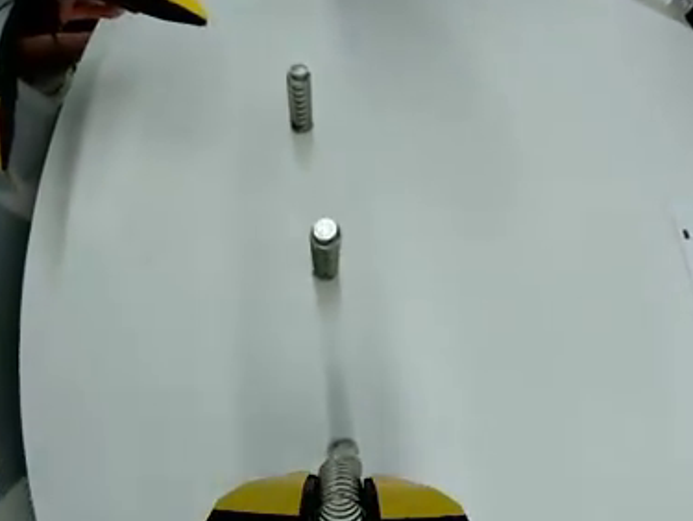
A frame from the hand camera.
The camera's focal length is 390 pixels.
Q1. How far from the camera would you say the spot at column 555, row 233 is?
A1. About 25.9 centimeters

Q2. Estimate the camera's range to the spot at column 207, row 178.
A2. About 25.9 centimeters

Q3. Is it the spot at column 583, row 145 or the spot at column 644, row 490 that's farther from the camera?
A3. The spot at column 583, row 145

